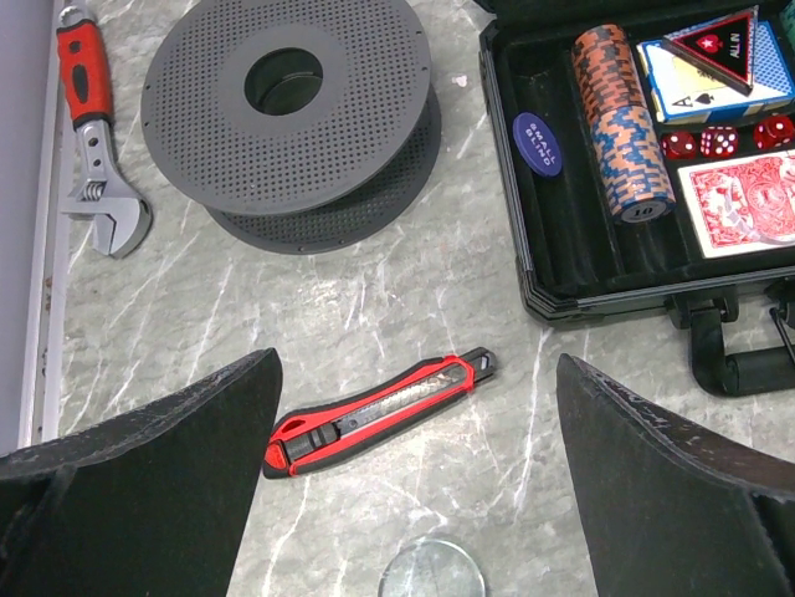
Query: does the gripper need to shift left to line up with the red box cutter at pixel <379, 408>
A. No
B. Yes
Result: B
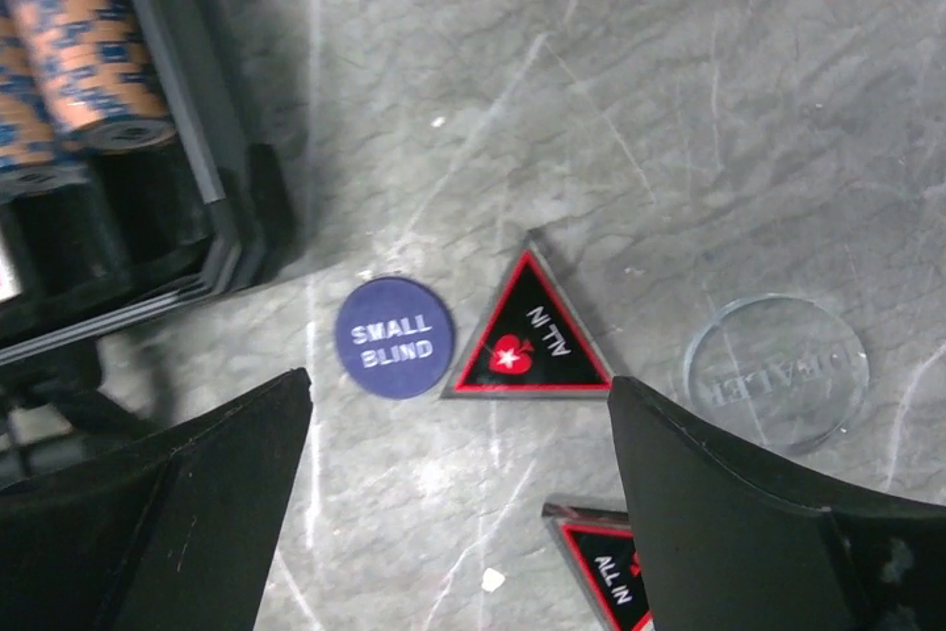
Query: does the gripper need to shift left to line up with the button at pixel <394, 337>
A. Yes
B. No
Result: A
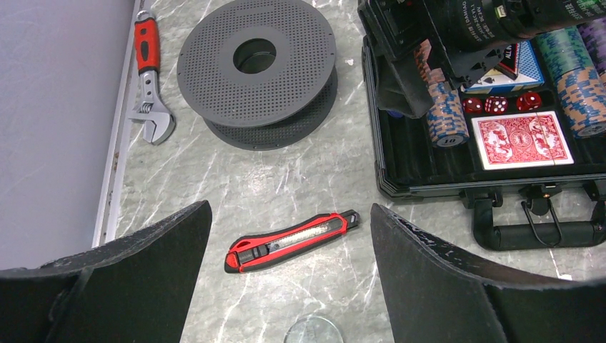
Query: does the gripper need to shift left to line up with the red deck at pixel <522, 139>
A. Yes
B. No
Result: B
